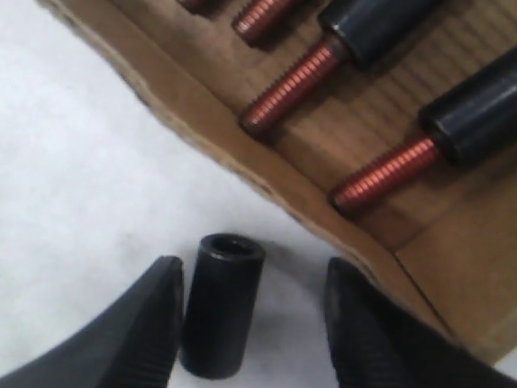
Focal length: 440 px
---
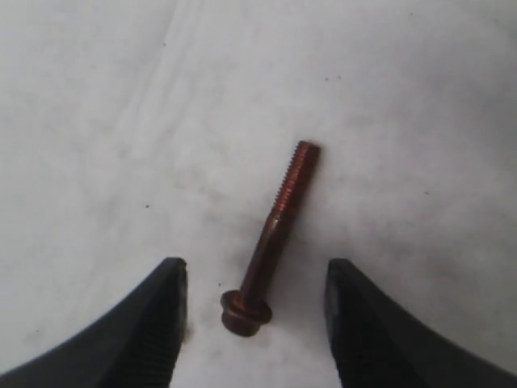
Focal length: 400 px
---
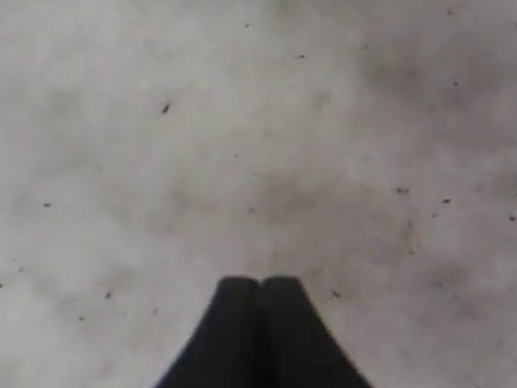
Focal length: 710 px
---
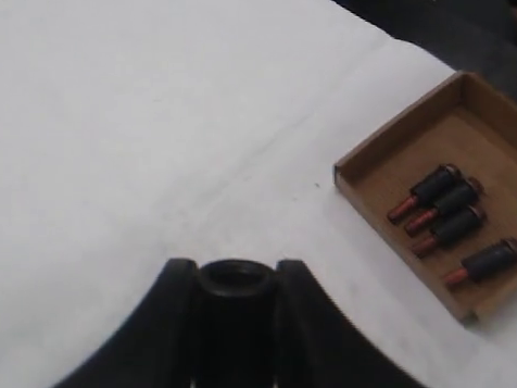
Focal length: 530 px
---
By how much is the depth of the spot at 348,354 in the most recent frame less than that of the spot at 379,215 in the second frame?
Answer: 61 mm
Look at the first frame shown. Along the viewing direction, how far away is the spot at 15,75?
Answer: around 121 mm
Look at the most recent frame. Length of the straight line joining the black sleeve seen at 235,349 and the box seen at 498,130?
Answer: around 452 mm
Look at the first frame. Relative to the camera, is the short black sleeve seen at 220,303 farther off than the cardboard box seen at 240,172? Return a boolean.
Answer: true
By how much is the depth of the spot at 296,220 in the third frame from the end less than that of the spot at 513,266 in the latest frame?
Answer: 286 mm
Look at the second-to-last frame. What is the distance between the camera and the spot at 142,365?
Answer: around 208 mm
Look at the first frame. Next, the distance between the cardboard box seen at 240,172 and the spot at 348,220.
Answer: around 40 mm
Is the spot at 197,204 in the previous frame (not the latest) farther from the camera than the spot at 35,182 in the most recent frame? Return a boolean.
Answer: false
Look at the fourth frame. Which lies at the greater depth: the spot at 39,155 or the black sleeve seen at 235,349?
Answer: the spot at 39,155
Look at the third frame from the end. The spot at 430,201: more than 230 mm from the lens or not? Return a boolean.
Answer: false
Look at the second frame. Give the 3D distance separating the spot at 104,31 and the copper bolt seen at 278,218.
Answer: around 105 mm
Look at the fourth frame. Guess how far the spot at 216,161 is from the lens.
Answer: around 514 mm
